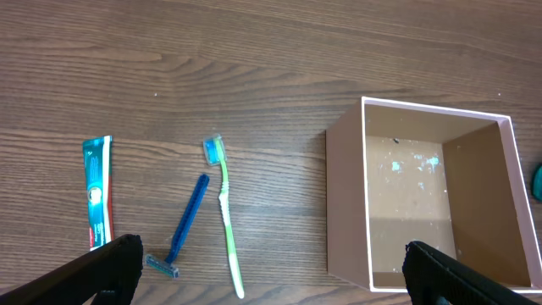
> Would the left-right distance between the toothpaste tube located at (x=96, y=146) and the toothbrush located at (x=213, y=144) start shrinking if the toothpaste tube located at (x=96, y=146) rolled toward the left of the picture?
no
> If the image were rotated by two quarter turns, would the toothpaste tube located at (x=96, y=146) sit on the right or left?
right
